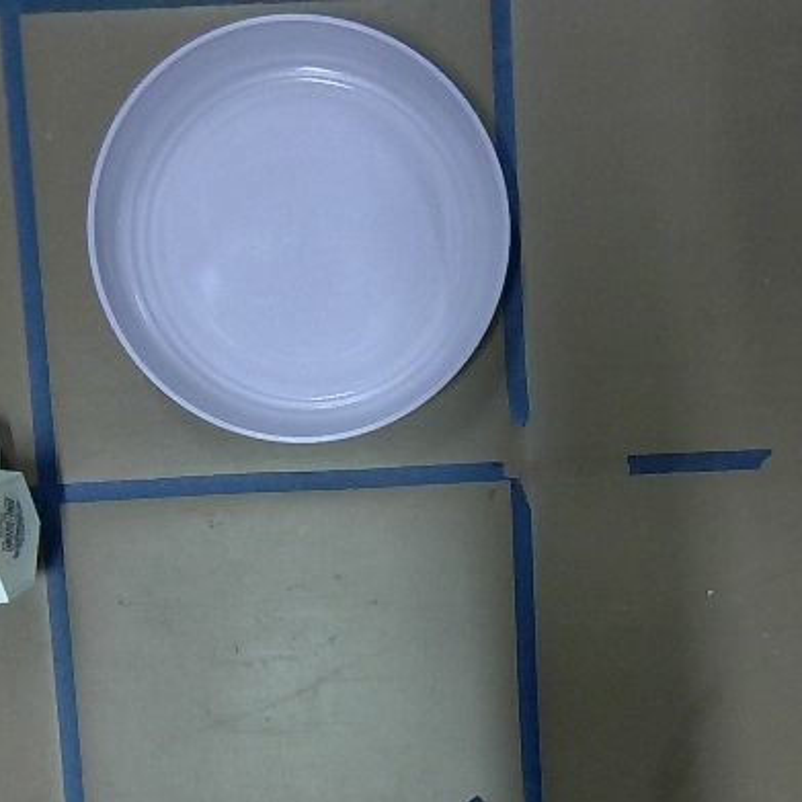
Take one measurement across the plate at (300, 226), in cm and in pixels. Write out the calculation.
Actual span: about 20.1 cm
Opposite edges: (89, 228), (509, 228)
Span in the image = 509 - 89 = 420 px
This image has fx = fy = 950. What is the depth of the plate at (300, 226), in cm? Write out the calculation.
Depth = focal length * actual span / span in the image = 950 * 20.1 / 420 = 45.5 cm
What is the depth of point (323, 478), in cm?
48.6
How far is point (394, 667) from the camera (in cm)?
49.7
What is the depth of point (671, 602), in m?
0.497
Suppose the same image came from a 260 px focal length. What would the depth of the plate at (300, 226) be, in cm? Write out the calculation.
Depth = focal length * actual span / span in the image = 260 * 20.1 / 420 = 12.4 cm
